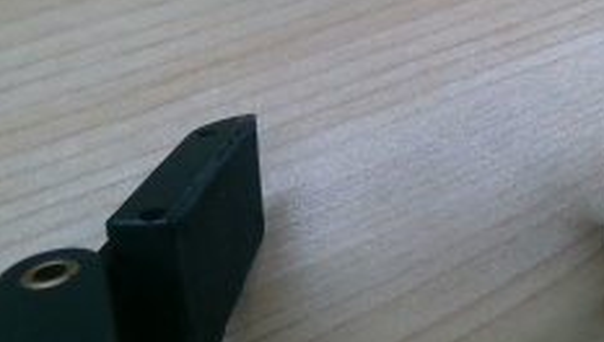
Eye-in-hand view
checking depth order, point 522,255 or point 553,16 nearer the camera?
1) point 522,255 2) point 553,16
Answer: 1
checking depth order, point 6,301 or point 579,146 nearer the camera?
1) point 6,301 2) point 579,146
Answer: 1
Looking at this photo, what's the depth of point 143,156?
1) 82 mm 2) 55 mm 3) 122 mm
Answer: 3
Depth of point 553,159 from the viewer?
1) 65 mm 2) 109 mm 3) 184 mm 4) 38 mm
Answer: 2
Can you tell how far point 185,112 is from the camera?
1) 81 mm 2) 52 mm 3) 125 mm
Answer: 3
